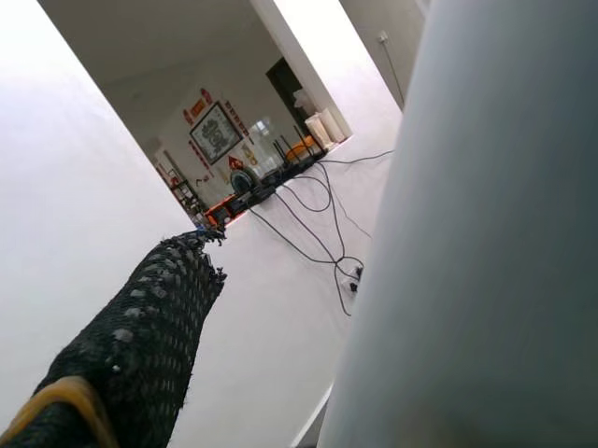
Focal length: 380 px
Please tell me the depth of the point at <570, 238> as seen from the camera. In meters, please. 0.083 m
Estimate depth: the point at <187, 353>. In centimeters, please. 7.5 cm
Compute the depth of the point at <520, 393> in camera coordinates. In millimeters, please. 86 mm
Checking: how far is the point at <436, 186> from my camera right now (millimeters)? 98 mm
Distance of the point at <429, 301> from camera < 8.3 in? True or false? True
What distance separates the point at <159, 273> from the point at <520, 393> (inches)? 3.3 in
